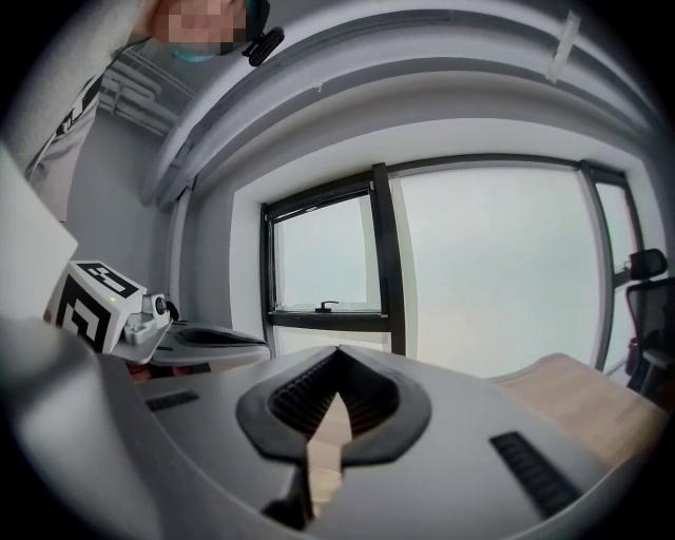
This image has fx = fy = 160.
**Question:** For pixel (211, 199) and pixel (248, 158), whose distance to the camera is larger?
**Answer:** pixel (211, 199)

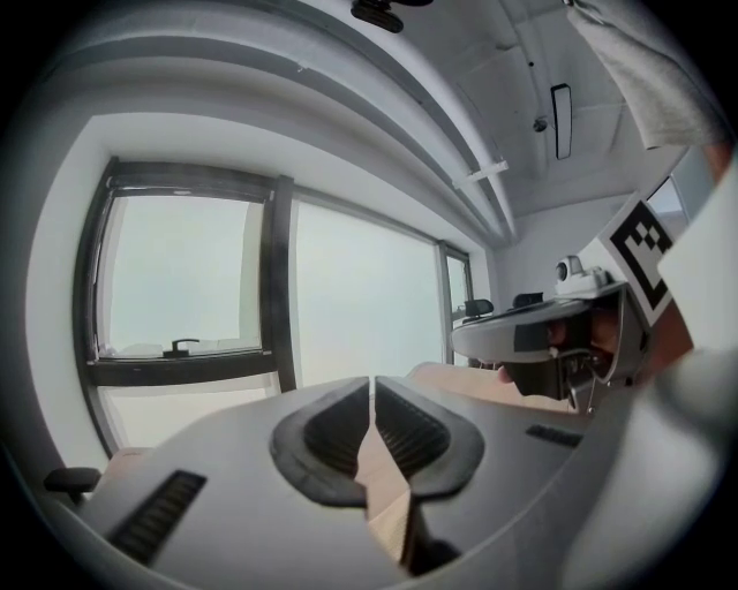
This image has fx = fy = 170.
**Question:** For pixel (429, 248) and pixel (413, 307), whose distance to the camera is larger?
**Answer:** pixel (429, 248)

